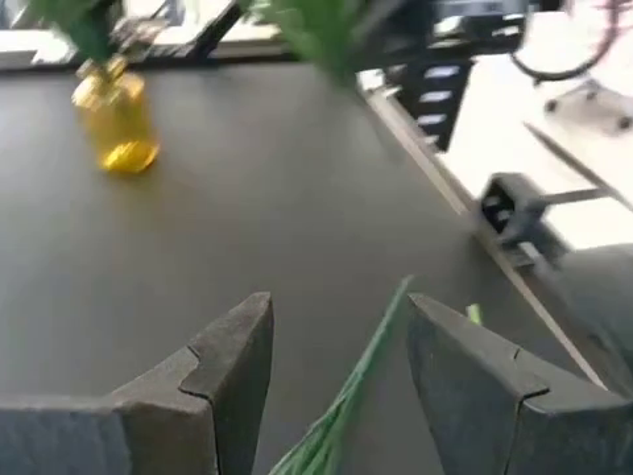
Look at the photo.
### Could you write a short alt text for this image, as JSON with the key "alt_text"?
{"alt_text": "Dark gripper jaws above green stems on a dark table, with a yellow vase in the background"}

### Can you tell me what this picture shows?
A gripper's two dark jaws are open over a dark tabletop with thin green stems between them, while a yellow glass vase and blurry green leaves appear farther back.

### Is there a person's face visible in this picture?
No, there isn't.

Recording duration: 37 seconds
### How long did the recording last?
The recording lasted 37 seconds.

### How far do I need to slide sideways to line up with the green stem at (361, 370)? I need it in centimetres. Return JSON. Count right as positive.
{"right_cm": 3}

